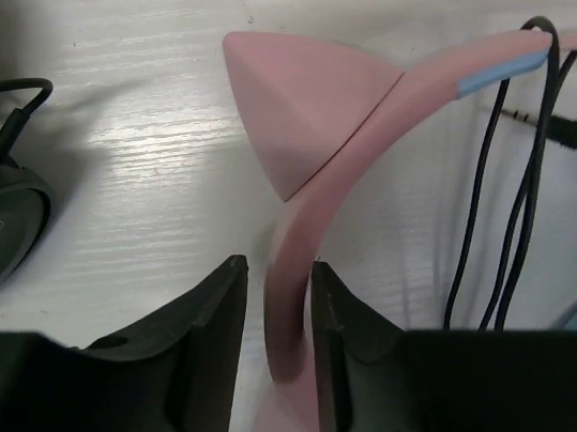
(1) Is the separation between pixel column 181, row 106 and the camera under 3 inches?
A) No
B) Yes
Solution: A)
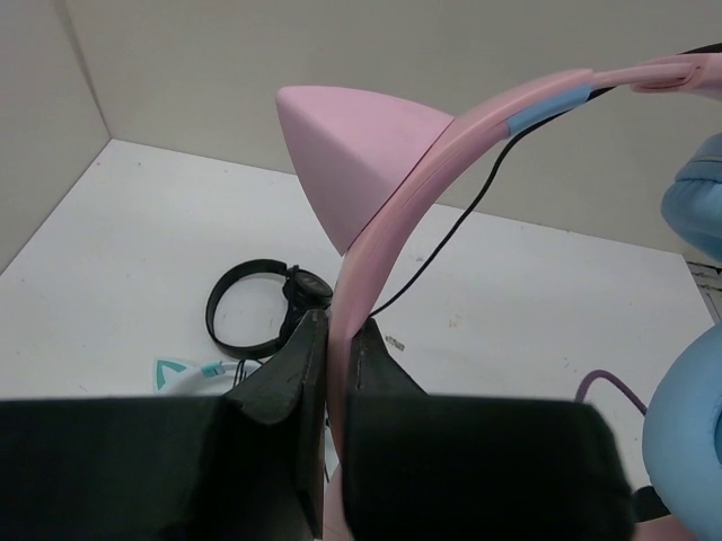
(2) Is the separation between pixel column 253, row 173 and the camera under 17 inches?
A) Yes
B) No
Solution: B)
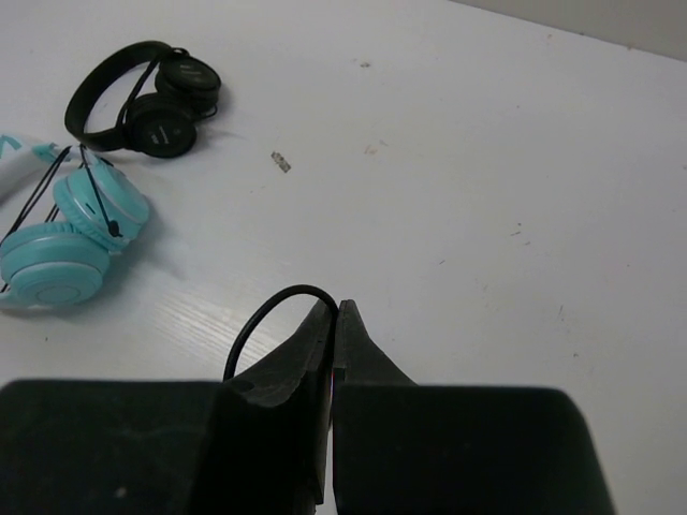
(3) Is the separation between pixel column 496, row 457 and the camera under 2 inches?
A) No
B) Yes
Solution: B)
